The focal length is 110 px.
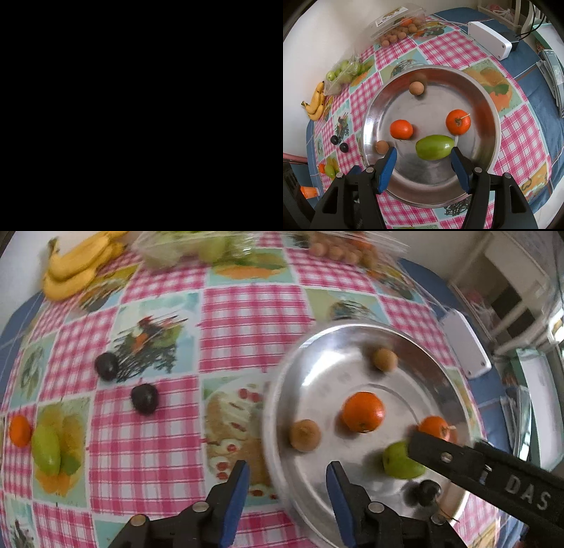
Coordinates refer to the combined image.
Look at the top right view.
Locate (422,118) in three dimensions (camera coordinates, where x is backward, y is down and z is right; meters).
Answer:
(-0.191, -0.003, -0.002)

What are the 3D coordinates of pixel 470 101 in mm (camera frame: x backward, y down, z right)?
(-161, -32, 77)

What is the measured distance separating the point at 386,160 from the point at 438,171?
106mm

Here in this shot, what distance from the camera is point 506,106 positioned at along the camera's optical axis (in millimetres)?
147

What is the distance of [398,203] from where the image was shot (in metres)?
0.167

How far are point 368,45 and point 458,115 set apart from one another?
435 millimetres

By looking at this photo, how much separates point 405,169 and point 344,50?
0.482 meters

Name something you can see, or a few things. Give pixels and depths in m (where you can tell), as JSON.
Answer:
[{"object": "green fruit", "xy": [434, 147], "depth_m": 0.130}, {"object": "orange tube", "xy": [309, 191]}, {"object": "steel bowl", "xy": [492, 113], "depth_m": 0.126}]

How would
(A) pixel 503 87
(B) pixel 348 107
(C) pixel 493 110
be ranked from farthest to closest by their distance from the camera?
(B) pixel 348 107 > (A) pixel 503 87 > (C) pixel 493 110

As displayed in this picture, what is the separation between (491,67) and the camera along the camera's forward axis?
0.168m

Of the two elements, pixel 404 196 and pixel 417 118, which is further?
pixel 417 118

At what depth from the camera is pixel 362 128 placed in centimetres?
18.7

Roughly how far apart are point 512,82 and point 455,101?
13.1 centimetres

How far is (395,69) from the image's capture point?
23.6 centimetres

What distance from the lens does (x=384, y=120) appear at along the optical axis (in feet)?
0.689

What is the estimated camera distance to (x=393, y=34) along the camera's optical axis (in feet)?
0.821

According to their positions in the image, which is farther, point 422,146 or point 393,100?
point 393,100

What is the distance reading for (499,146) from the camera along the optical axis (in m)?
0.114
